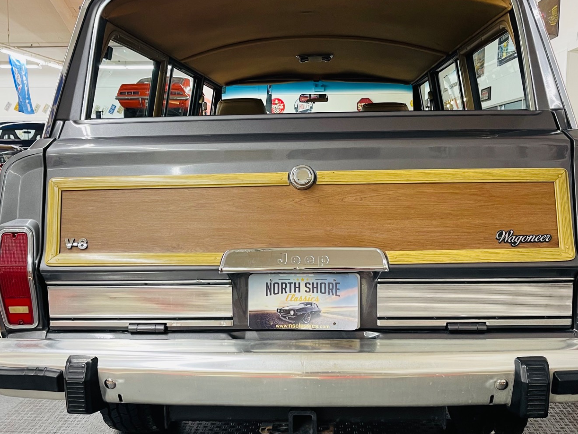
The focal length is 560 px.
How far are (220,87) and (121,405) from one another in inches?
115

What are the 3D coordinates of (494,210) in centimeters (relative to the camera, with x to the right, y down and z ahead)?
(62, -2, 168)

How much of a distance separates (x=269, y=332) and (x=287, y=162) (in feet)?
1.71

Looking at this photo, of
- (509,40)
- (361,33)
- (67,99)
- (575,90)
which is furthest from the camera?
(575,90)

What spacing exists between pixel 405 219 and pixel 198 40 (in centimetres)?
199

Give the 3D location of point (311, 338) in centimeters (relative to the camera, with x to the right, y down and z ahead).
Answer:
(7, 37, 171)

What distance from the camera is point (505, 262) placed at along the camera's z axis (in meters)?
1.67

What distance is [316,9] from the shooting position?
8.98 feet

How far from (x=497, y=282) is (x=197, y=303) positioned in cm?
91

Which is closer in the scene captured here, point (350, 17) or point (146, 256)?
point (146, 256)

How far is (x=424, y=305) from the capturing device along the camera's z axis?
5.59ft

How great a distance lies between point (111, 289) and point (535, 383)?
1.25m

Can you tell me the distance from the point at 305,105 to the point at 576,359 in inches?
118

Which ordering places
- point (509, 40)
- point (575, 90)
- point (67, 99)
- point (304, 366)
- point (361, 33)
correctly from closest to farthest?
point (304, 366), point (67, 99), point (509, 40), point (361, 33), point (575, 90)

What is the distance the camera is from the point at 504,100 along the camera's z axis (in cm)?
343

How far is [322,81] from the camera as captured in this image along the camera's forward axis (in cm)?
420

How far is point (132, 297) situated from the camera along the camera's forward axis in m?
1.74

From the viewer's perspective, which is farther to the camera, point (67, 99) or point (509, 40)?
point (509, 40)

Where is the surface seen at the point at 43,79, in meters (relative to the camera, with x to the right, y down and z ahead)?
(-10.59, -5.91, 24.36)

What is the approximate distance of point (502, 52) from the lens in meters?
2.66

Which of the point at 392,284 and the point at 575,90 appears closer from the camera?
the point at 392,284

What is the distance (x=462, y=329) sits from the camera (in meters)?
1.69

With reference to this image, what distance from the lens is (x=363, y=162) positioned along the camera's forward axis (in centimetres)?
171
